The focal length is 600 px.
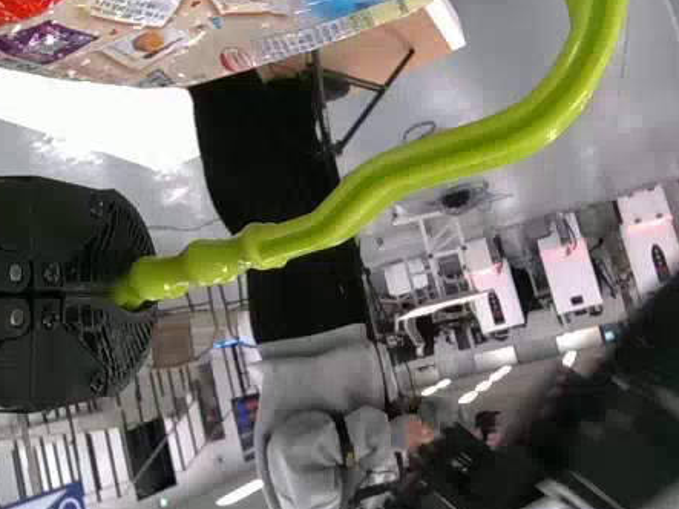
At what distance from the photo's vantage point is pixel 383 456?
1.439 m

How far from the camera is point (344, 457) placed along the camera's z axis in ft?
4.696

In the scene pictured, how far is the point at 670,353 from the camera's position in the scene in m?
0.228

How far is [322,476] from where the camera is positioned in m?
1.396

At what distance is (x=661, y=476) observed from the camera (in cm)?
22.6

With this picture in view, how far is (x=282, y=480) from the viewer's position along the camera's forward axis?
4.634 ft

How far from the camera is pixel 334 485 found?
1.395 m

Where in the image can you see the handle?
(483,161)

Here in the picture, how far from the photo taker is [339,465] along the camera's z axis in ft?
4.653
